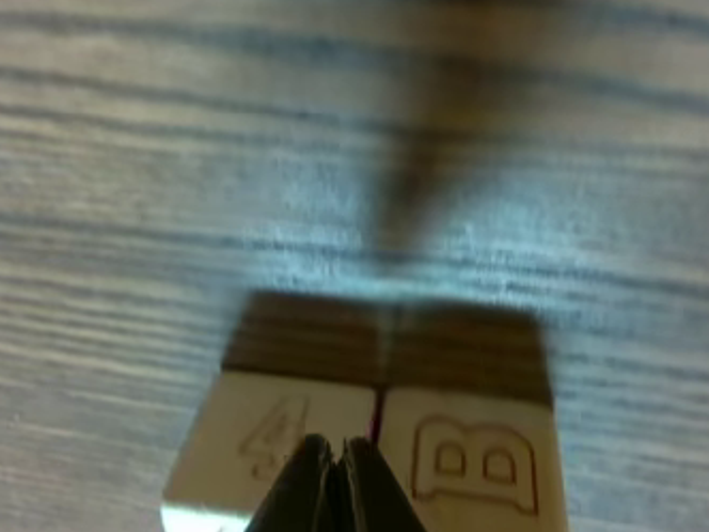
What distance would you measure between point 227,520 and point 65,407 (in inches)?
2.23

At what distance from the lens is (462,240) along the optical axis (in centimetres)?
10.6

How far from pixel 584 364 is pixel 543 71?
5.1 centimetres

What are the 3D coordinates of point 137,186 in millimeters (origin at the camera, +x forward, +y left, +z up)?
(109, 35, 13)

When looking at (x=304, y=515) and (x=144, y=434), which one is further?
(x=144, y=434)

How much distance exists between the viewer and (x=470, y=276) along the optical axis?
0.110 m

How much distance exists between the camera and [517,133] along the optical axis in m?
0.095

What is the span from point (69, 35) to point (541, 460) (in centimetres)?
9.7

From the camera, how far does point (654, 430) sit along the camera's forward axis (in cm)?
12.2

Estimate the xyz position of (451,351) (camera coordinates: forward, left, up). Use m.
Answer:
(0.119, -0.016, -0.014)

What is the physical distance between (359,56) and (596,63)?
3.1 centimetres

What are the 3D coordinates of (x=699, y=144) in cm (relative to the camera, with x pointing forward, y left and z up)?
(9.2, -4.6, 1.6)

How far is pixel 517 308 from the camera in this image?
11.2 centimetres

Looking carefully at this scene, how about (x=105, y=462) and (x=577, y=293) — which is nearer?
(x=577, y=293)

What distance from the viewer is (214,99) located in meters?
0.098

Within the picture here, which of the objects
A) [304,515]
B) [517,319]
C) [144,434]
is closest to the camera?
[304,515]

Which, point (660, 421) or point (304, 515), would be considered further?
point (660, 421)

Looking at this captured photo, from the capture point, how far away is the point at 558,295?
10.9cm

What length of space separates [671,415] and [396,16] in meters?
0.081

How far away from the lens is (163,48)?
9.5 cm

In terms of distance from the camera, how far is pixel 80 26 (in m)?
0.095

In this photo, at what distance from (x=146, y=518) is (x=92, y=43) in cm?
11.3

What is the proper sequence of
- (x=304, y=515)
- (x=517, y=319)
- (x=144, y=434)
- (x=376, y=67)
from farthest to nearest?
(x=144, y=434) > (x=517, y=319) > (x=376, y=67) > (x=304, y=515)
